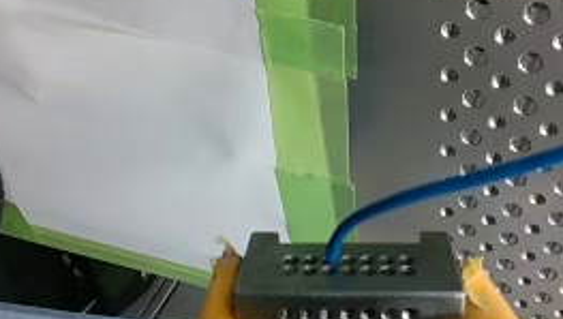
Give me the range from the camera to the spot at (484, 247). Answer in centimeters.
31.7 cm
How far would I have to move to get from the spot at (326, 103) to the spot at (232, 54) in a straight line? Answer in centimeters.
4.9 cm
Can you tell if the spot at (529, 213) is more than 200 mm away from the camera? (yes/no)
yes
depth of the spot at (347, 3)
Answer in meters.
0.253 m
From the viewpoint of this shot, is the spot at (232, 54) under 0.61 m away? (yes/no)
yes
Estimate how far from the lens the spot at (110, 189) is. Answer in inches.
17.3 in
